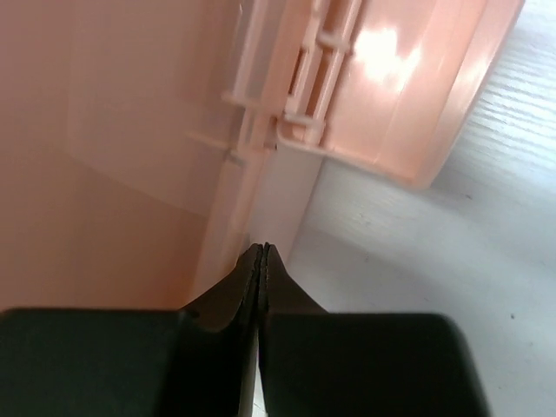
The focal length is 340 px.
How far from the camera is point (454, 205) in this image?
18.6cm

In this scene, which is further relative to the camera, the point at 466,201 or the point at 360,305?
the point at 360,305

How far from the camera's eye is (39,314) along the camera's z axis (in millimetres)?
34

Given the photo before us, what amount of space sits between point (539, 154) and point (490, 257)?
0.057m

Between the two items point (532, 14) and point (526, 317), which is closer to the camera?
point (532, 14)

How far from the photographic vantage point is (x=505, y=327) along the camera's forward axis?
0.606ft

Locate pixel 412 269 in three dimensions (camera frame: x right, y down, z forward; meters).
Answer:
(0.080, 0.033, 0.202)

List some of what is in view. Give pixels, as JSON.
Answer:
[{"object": "latch", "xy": [304, 78]}]

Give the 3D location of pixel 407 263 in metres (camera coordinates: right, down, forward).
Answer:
(0.077, 0.030, 0.203)

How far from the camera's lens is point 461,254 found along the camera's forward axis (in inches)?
7.43

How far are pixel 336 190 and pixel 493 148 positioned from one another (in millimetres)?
87

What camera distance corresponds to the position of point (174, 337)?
0.034 metres

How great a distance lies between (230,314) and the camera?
2.94 inches

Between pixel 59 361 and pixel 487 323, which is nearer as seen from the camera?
pixel 59 361

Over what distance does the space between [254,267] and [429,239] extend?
126mm

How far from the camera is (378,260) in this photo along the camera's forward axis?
211 millimetres

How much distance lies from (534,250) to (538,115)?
67mm

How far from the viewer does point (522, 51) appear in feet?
0.530
